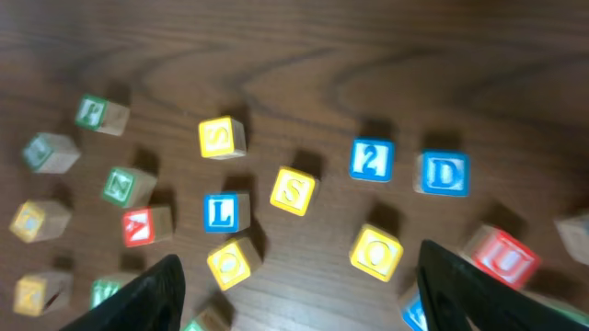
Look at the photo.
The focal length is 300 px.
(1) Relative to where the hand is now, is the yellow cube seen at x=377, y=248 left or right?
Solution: right
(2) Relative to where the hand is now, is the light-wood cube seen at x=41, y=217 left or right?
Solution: left
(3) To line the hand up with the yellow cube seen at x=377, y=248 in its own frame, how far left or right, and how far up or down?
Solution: right: 6.3 cm / down: 7.7 cm
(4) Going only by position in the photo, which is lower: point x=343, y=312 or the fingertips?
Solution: point x=343, y=312
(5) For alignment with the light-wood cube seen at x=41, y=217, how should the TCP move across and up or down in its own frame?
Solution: left: 24.7 cm / down: 9.7 cm
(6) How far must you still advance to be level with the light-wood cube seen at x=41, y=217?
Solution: approx. 16.9 cm
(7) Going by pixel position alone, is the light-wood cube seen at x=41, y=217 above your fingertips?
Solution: yes
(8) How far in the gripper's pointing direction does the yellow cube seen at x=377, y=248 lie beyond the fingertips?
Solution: approx. 10.2 cm
